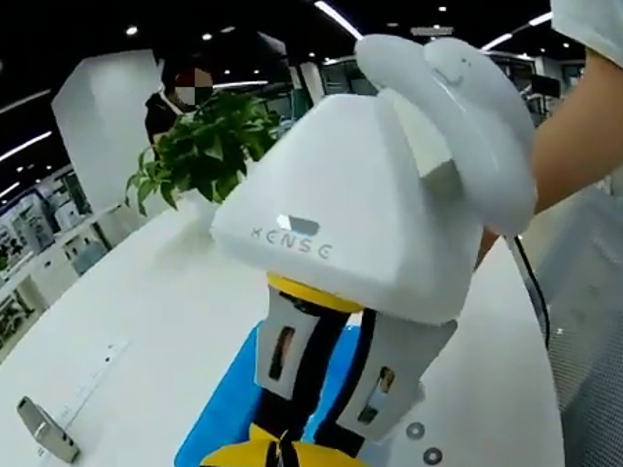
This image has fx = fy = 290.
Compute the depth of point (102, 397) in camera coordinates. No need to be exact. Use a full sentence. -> Point (102, 397) appears at a camera distance of 28 centimeters.
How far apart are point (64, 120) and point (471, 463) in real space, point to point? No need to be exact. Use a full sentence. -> The distance of point (64, 120) from point (471, 463) is about 369 centimeters.
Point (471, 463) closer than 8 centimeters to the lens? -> no
